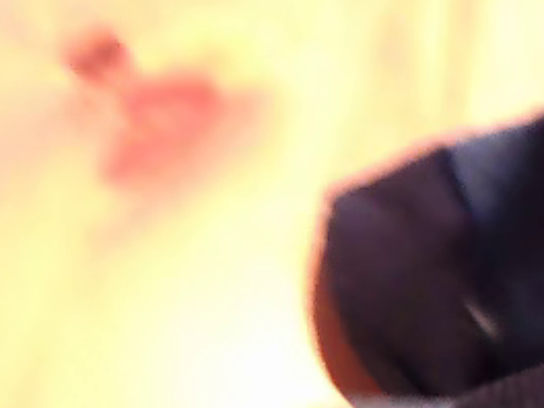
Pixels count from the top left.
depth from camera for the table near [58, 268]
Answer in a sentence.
The camera is 23.9 cm from the table near [58, 268].
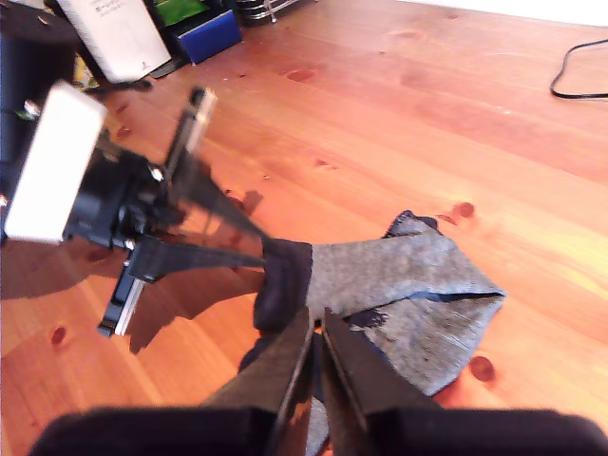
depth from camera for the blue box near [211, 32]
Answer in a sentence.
The camera is 65.5 cm from the blue box near [211, 32].
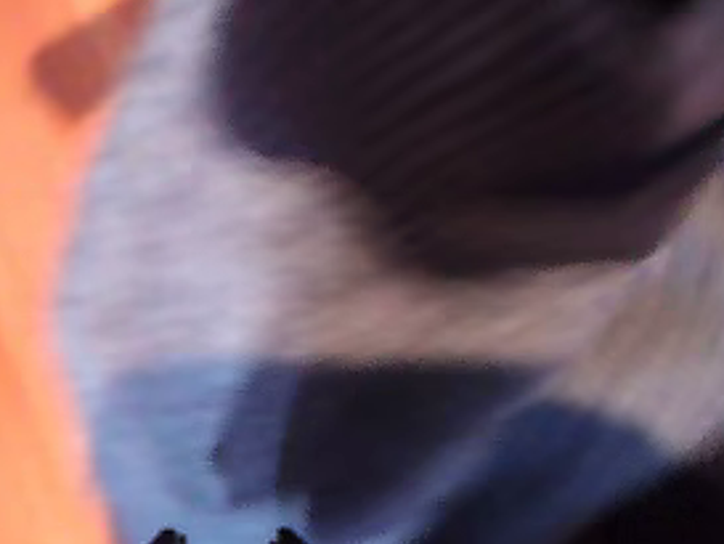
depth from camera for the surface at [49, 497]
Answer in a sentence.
The camera is 20.5 cm from the surface at [49, 497].
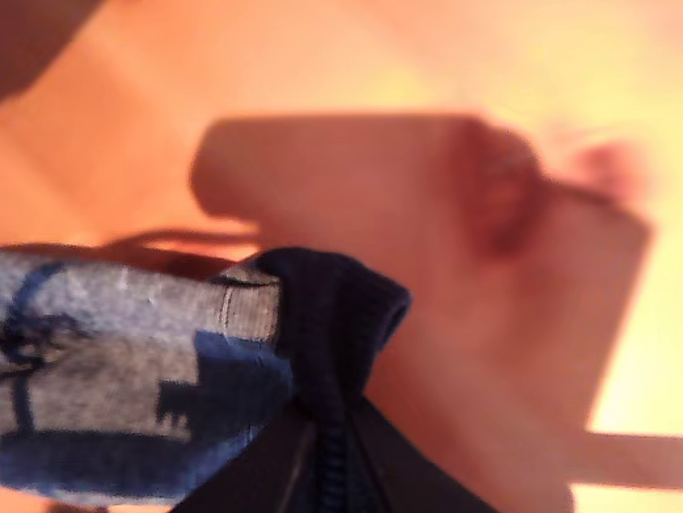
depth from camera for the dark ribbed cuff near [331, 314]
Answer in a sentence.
The camera is 11.5 cm from the dark ribbed cuff near [331, 314].
